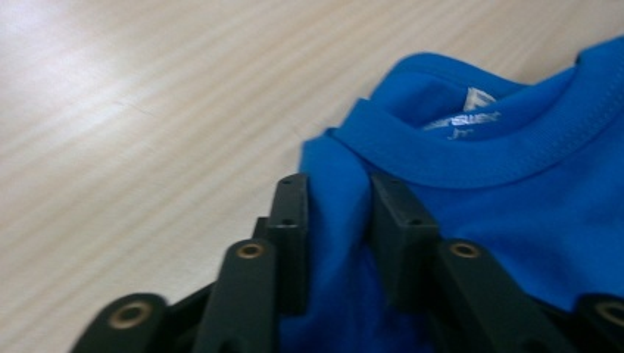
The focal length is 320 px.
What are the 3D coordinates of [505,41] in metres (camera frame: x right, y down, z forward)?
(0.099, -0.069, 0.163)

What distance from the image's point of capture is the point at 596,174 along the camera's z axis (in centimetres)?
10.0

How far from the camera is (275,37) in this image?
0.163 meters

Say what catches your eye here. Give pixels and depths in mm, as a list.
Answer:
- collar (470,161): 106 mm

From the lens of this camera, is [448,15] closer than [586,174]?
No

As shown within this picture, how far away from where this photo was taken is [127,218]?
0.119 meters

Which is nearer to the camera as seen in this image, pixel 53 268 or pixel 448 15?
pixel 53 268

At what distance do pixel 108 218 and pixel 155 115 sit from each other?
1.91 inches

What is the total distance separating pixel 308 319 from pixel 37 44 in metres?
0.191

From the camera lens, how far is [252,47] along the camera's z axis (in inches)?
6.30

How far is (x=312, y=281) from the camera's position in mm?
79

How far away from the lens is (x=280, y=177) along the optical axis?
127 mm

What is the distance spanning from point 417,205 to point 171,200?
9.1 cm

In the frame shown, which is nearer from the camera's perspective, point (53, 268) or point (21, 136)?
point (53, 268)

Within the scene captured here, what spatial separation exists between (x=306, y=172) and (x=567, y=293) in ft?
0.263

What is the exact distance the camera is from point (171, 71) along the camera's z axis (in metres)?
0.153

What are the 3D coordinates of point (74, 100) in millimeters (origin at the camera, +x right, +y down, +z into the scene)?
(-108, -35, 144)

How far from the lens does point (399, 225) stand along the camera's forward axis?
7.2cm
